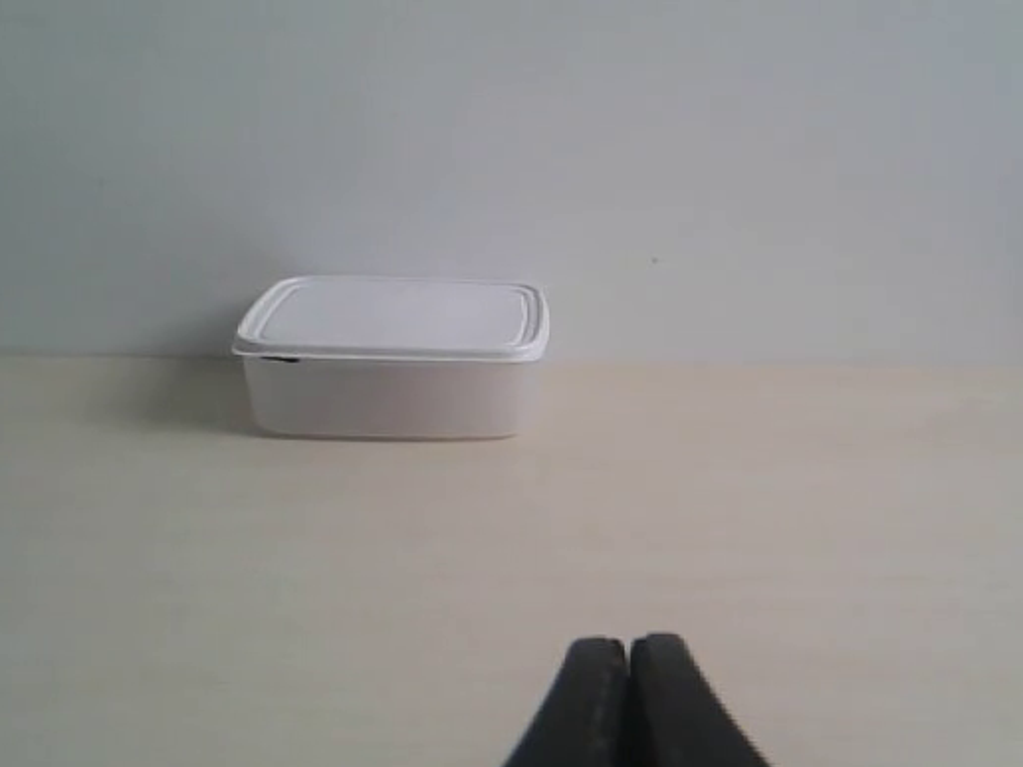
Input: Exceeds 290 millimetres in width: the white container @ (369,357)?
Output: No.
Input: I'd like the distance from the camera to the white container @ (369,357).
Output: Around 57.7 centimetres.
